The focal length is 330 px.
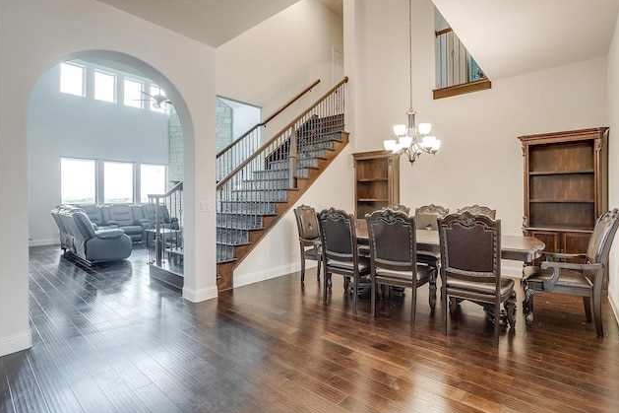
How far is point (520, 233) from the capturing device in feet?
15.9

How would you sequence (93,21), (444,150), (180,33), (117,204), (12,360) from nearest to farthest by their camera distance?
(12,360) < (93,21) < (180,33) < (444,150) < (117,204)

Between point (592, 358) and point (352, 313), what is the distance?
6.24ft

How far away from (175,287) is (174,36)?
3.03 meters

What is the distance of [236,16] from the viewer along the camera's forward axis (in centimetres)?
314

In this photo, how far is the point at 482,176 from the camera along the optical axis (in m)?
5.18

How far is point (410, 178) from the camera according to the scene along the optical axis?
5901mm

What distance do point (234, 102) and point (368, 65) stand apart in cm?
275

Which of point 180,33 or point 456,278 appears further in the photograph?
point 180,33

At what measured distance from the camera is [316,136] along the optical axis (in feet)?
21.9

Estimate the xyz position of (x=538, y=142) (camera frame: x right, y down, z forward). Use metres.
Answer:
(3.12, -0.87, 4.42)

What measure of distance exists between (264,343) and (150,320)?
1.31 m

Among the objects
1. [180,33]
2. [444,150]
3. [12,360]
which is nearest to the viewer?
[12,360]

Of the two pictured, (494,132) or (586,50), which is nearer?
(586,50)

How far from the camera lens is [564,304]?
362cm

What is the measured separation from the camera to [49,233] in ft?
27.8

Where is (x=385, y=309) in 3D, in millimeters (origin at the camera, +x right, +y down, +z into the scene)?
(816, 1112, 3499)

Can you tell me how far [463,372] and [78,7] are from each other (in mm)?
4189

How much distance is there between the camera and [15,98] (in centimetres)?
249

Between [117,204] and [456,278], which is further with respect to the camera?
[117,204]

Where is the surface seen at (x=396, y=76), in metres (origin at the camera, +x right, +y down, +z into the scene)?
(1.62, -2.43, 6.09)

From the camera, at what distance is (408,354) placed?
2.48 metres

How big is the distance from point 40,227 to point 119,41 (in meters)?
7.57
